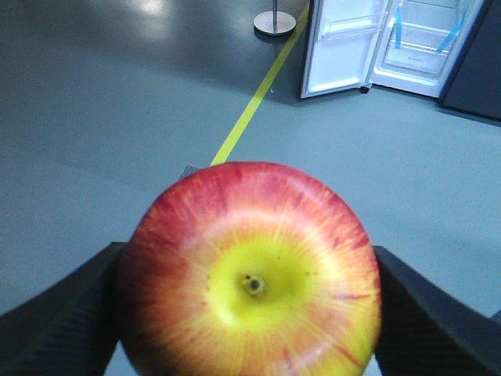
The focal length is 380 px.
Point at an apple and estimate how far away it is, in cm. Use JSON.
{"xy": [250, 266], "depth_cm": 9.8}
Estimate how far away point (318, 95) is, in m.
2.046
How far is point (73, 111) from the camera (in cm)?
198.4
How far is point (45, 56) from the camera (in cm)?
231.1
